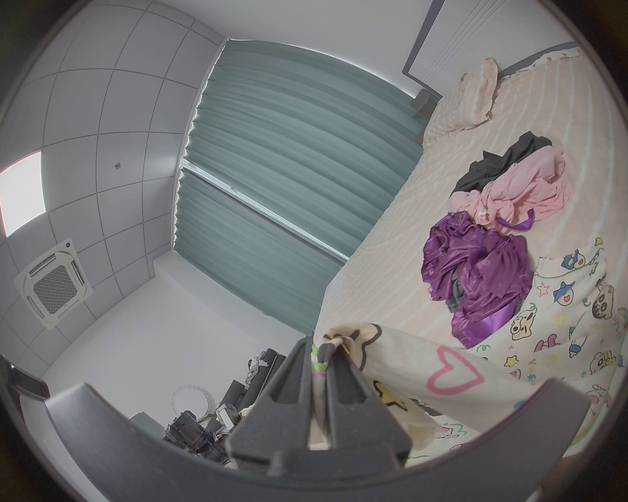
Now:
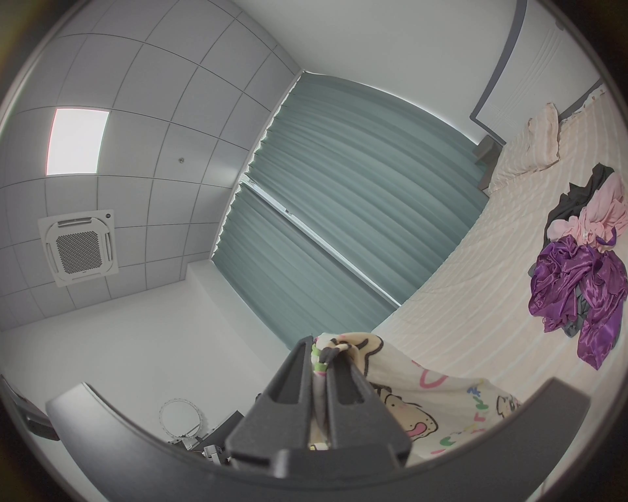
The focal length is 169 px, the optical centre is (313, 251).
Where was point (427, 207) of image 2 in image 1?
[364, 165]
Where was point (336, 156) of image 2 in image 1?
[269, 125]
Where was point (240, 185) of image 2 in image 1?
[182, 171]
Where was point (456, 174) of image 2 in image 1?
[392, 129]
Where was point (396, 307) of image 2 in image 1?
[345, 261]
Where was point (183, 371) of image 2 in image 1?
[179, 360]
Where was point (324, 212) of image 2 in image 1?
[266, 183]
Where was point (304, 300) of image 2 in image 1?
[266, 268]
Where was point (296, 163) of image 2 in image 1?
[231, 138]
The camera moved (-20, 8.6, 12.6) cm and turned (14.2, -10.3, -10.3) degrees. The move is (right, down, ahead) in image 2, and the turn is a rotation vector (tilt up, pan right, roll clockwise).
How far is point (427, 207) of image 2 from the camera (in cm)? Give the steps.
Match in image 1: (364, 165)
Lens distortion: too large to triangulate
Depth ~ 135.3 cm
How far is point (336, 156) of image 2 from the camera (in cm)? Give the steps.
Match in image 1: (269, 125)
Lens distortion: too large to triangulate
Depth ~ 163.3 cm
